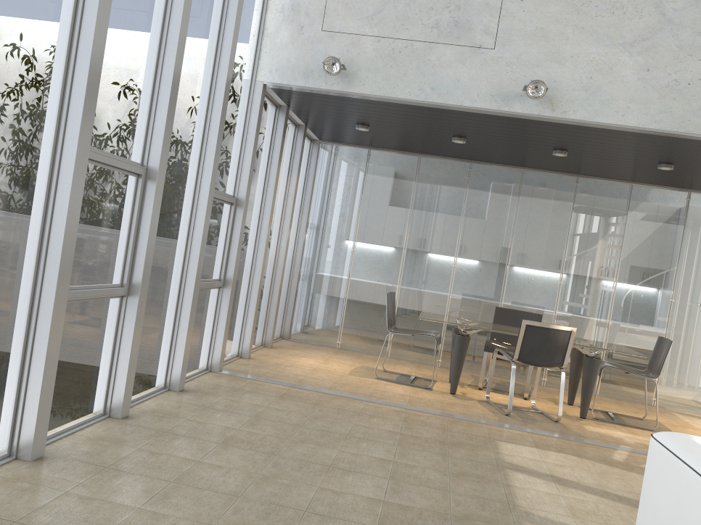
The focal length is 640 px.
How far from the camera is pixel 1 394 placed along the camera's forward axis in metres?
3.06

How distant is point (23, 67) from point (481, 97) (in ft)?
12.5

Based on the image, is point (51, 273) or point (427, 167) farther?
point (427, 167)

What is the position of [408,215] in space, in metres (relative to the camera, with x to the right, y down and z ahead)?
(0.77, -0.61, 8.45)

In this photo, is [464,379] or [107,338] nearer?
[107,338]

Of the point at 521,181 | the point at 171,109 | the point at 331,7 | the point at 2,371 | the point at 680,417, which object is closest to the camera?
the point at 2,371

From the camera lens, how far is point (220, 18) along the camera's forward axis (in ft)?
16.2

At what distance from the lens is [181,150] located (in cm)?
463

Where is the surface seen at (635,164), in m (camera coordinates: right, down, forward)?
(3.06, -1.05, 6.94)

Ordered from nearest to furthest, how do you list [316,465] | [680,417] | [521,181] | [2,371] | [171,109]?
[2,371], [316,465], [171,109], [680,417], [521,181]

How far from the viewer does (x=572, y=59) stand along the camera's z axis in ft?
18.0

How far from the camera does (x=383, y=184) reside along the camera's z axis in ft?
27.8

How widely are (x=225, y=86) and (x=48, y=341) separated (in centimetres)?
256

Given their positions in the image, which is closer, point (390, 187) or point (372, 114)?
point (372, 114)

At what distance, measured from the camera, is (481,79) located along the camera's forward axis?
5.60 meters

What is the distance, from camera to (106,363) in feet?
13.2

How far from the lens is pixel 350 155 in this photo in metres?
8.52

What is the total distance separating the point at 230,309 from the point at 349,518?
3.15 meters

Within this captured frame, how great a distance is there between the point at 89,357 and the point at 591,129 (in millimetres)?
4501

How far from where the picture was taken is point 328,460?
3.94 m

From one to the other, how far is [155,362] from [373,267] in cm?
416

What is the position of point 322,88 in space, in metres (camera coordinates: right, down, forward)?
(-0.25, -1.56, 5.79)

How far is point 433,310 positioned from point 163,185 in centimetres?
489
